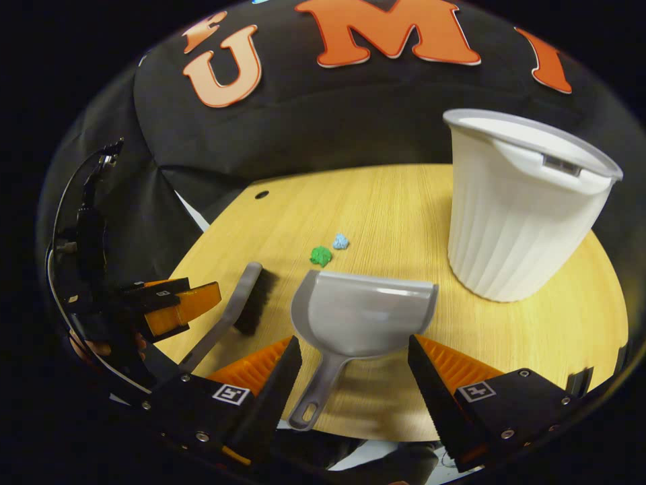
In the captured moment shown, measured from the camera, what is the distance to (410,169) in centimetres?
57.6

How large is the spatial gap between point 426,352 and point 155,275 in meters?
0.914

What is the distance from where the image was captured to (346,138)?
0.567 m

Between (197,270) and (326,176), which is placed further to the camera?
(326,176)

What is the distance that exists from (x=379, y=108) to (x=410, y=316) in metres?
0.526

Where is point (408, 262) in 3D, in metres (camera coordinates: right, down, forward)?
(0.132, 0.033, 0.324)

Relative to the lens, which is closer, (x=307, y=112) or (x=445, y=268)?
(x=445, y=268)

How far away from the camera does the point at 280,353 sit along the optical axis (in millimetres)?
118

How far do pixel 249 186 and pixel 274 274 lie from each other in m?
0.598

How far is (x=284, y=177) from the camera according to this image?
0.792 meters

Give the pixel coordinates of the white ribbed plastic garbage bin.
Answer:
(517, 215)

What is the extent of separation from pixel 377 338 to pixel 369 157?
22.51 inches

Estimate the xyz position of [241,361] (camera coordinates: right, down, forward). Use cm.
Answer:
(-4.9, 7.5, 10.3)

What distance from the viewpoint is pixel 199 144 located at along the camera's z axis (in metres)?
0.634

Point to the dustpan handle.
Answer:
(318, 394)

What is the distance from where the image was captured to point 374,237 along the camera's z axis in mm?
400

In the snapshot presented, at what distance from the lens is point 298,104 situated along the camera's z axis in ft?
1.550

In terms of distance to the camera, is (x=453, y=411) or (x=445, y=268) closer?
(x=453, y=411)

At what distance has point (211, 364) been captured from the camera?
0.267 metres
